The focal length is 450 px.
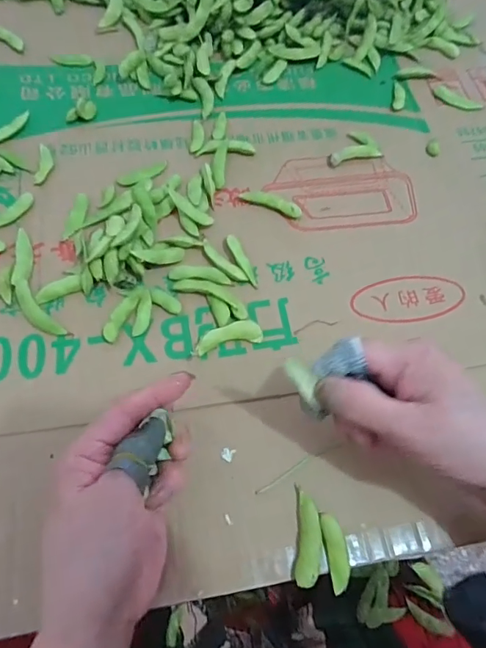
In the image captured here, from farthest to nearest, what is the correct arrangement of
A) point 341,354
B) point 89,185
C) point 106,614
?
point 89,185
point 341,354
point 106,614

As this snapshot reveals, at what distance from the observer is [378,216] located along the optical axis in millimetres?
414

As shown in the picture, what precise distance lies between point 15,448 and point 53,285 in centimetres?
12.1

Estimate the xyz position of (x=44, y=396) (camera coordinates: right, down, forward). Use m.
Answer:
(-0.141, 0.051, 0.320)

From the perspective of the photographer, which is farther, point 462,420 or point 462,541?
point 462,541

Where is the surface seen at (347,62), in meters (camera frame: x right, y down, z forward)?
(0.114, -0.286, 0.494)

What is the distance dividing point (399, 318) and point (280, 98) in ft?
0.885

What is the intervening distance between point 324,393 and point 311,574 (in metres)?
0.113

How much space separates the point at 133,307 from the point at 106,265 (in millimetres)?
41

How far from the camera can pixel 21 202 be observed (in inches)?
14.90

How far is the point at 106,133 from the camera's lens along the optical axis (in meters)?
0.430

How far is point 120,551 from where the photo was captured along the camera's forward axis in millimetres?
219

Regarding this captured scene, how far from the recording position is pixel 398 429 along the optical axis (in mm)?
235

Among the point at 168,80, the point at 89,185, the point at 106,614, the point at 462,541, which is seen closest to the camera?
the point at 106,614

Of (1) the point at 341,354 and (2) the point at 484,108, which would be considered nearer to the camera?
(1) the point at 341,354

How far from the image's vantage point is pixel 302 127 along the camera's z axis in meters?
0.452

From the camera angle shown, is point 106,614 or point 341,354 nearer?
point 106,614

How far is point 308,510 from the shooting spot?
290mm

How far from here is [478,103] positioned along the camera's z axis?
47.1 cm

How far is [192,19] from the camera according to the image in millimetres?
477

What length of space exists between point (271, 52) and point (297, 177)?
0.167m

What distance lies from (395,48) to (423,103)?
79 millimetres

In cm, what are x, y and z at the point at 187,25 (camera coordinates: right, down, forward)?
(-5.8, -31.5, 47.7)
